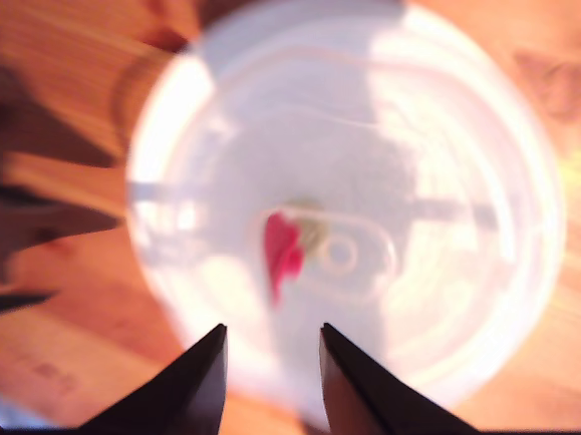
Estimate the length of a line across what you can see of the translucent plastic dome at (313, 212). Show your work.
True size ~ 20.9 cm
Edge pixels: (133, 243), (555, 171)
Apparent size = sqrt((555 - 133)**2 + (243 - 171)**2) = 428 px
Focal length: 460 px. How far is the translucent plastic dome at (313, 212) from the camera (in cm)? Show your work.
Depth = focal length * true size / apparent size = 460 * 20.9 / 428 = 22.5 cm
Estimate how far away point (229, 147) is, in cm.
23.2
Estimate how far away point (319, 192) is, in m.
0.23
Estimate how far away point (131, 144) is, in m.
0.26
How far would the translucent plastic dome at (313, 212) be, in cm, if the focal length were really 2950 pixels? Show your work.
Depth = focal length * true size / apparent size = 2950 * 20.9 / 428 = 144.1 cm
